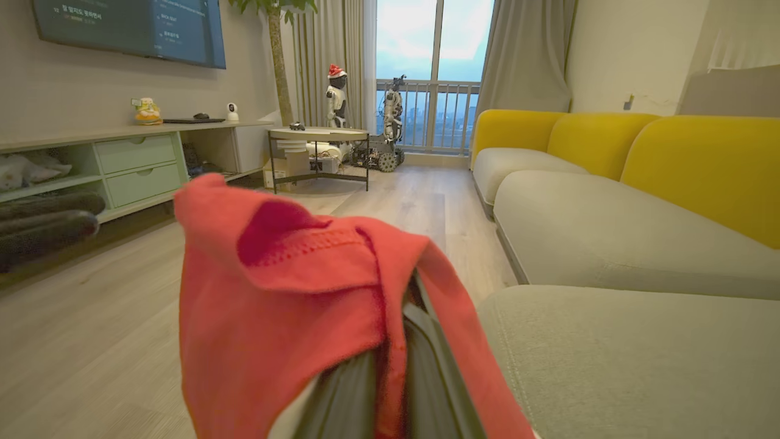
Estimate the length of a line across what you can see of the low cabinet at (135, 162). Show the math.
Real size ≈ 38.3 cm
Endpoints: (131, 127), (142, 208)
Size in the image = √((142 - 131)² + (208 - 127)²) = 82 px
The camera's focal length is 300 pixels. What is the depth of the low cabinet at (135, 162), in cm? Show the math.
Distance from the camera = focal length · real size / size in the image = 300 · 38.3 / 82 = 140.1 cm
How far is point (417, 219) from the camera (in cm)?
188.5
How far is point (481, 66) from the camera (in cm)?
354.5
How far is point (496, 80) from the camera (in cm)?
330.4
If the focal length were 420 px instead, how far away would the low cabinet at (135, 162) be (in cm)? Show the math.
Distance from the camera = focal length · real size / size in the image = 420 · 38.3 / 82 = 196.2 cm
